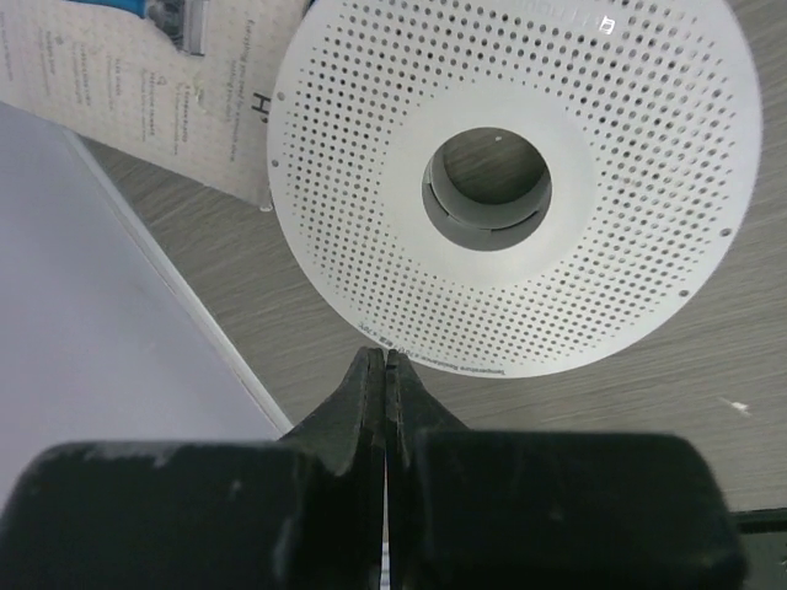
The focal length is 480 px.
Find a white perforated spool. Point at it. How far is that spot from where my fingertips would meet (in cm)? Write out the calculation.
Where the fingertips would meet: at (383, 356), depth ≈ 14.9 cm
White perforated spool: at (635, 95), depth ≈ 17.0 cm
Forward = object depth − fingertip depth = 17.0 − 14.9 = 2.1 cm
Right of the fingertips ≈ 8.9 cm
Down from the fingertips ≈ -9.0 cm
Distance = √(forward² + right² + down²) = √(2.1² + 8.9² + (-9.0)²) = 12.8 cm
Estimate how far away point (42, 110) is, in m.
0.273
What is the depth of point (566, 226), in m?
0.202
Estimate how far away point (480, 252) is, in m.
0.219
